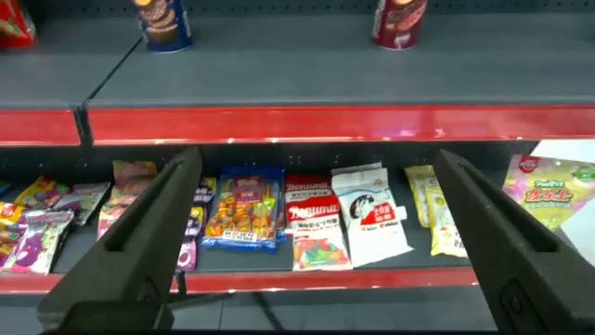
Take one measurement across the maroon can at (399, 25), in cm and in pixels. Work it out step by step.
True size ≈ 6.2 cm
Edge pixels: (374, 25), (420, 25)
Size in the image = 420 − 374 = 46 px
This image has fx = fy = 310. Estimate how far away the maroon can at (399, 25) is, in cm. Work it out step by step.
Depth = focal length × true size ÷ size in the image = 310 × 6.2 ÷ 46 = 41.8 cm
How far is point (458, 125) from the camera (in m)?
0.342
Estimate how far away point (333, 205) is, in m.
0.684
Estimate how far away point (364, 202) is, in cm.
68.8
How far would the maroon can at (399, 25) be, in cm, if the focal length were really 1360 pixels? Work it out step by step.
Depth = focal length × true size ÷ size in the image = 1360 × 6.2 ÷ 46 = 183.3 cm
